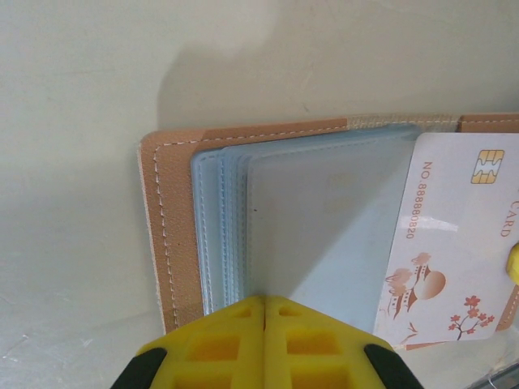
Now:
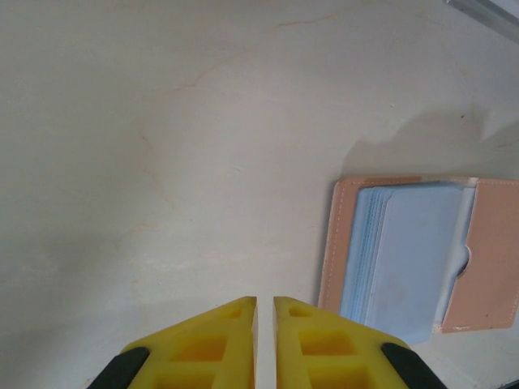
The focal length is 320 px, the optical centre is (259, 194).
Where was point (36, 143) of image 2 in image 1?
out of view
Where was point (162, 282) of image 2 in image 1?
out of view
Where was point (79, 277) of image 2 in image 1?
out of view
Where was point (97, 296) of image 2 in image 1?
out of view
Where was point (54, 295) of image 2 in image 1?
out of view
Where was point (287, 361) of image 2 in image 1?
on the gripper
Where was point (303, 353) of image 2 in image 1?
on the gripper
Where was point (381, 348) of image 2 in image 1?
on the gripper
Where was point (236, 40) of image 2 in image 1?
out of view
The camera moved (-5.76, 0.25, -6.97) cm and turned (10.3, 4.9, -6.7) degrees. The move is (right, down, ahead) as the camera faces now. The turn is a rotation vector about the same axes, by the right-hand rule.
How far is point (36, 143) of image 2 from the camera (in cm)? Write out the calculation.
Match in image 1: out of view, so can't triangulate
Depth ≈ 9.8 cm
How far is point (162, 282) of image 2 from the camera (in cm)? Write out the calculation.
Match in image 1: out of view, so can't triangulate
Depth ≈ 12.8 cm
